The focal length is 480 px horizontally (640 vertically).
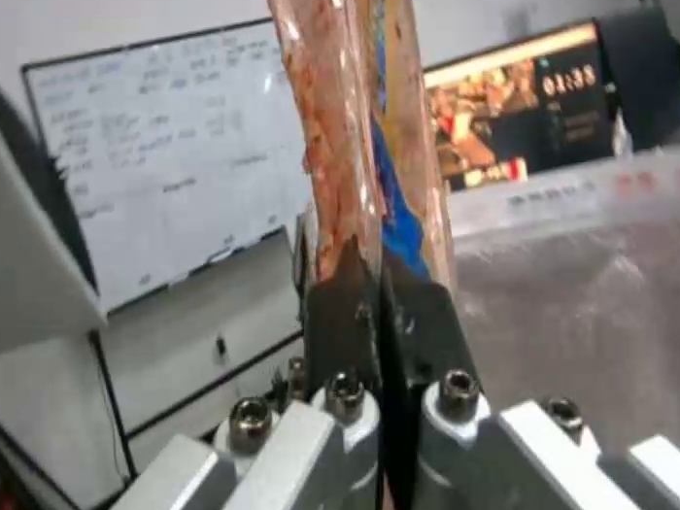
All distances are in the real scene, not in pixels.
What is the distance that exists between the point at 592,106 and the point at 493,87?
0.855 ft

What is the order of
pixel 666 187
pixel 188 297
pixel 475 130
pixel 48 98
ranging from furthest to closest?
pixel 188 297 > pixel 48 98 > pixel 475 130 > pixel 666 187

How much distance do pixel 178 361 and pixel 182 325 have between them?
157 mm

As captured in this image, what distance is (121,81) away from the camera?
95.77 inches

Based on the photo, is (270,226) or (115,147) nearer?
(115,147)

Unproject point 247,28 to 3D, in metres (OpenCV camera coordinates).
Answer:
(-0.562, -1.024, 2.879)

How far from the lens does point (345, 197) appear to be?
0.452 ft

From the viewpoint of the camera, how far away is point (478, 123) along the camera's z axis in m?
1.328

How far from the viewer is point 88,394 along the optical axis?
2462mm

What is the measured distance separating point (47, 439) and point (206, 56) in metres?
1.761

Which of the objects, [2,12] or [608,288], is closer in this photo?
[608,288]

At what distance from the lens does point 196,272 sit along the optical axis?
266.4 centimetres

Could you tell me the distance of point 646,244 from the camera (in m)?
0.257

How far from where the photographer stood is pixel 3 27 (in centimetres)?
222.9

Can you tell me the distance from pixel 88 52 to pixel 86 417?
141.1 centimetres

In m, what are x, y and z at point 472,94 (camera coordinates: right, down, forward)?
(0.364, -0.331, 1.329)

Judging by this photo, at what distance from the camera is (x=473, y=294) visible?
0.937ft

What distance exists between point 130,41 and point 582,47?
2.227 meters

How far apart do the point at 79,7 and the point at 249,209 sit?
1182mm

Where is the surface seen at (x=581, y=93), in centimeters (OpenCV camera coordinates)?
(64.6, -32.3, 129.6)

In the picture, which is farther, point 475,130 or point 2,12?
point 2,12

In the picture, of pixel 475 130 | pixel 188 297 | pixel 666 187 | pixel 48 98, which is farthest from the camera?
pixel 188 297

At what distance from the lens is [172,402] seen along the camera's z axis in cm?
268.1
